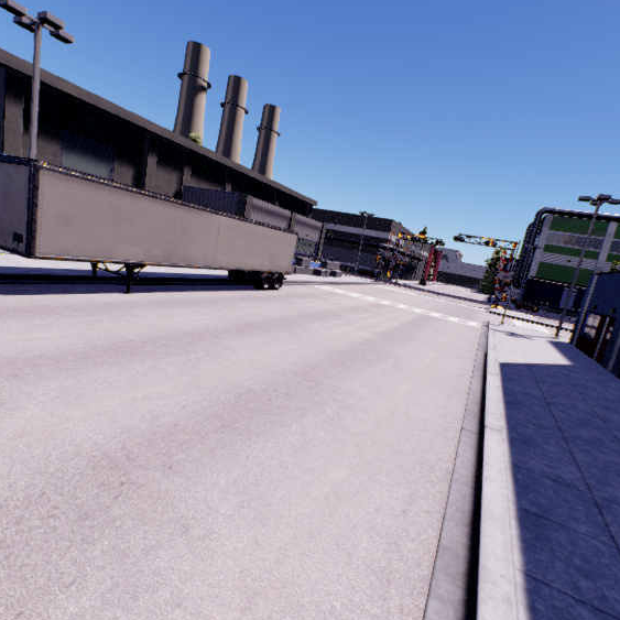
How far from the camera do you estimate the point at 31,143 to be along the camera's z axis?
52.6ft

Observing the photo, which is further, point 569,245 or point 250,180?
point 569,245

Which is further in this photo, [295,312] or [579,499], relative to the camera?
[295,312]

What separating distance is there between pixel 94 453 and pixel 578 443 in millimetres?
8807

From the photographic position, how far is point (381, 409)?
25.2ft

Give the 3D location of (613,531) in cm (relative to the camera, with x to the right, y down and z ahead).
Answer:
(403, 293, 446)

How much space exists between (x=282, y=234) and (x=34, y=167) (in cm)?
1340

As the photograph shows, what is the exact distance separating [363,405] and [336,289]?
83.7 ft

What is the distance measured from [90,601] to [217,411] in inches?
136

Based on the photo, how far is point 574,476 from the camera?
5710 mm

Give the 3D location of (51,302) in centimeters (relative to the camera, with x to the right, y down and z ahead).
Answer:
(-790, -23, 1114)

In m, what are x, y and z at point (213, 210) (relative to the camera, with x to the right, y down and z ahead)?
(-4.51, -4.64, 16.83)

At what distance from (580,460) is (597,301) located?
19.9 meters

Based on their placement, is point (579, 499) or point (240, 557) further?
point (579, 499)

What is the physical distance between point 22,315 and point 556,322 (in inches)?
2091

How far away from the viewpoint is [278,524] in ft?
13.1

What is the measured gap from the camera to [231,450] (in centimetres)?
522

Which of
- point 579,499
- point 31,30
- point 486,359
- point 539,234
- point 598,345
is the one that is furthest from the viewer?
point 539,234

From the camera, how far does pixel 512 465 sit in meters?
5.71

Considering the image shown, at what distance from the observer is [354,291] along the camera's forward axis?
112 ft

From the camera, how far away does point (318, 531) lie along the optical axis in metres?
3.99

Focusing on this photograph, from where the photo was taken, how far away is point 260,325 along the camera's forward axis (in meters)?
13.2

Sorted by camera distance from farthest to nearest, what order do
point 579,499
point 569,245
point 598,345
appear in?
1. point 569,245
2. point 598,345
3. point 579,499
